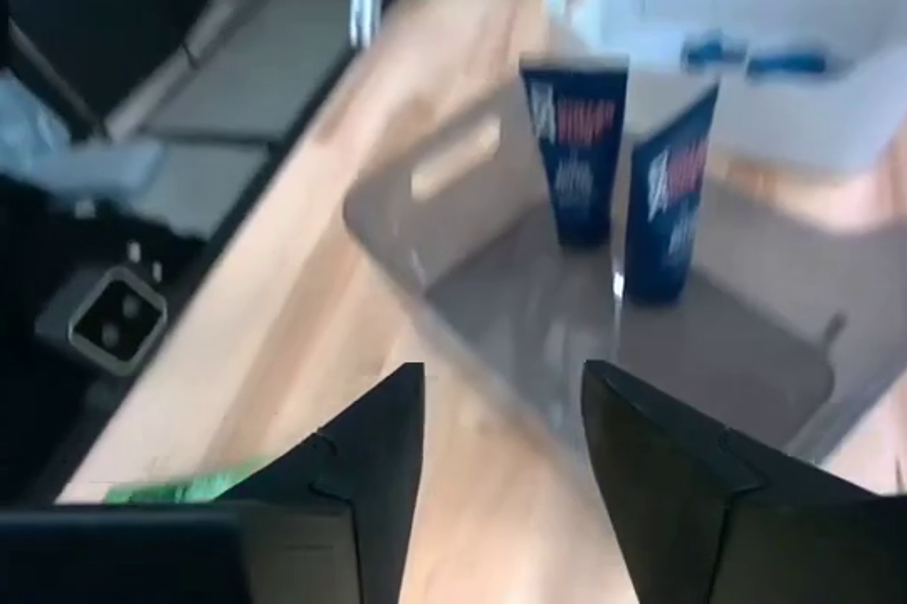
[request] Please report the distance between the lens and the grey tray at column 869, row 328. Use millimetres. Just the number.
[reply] 211
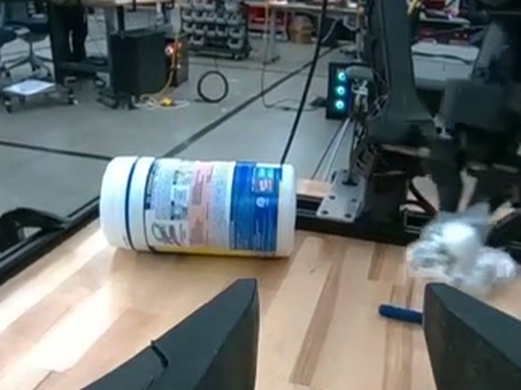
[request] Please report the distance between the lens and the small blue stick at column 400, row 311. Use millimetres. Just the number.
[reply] 519
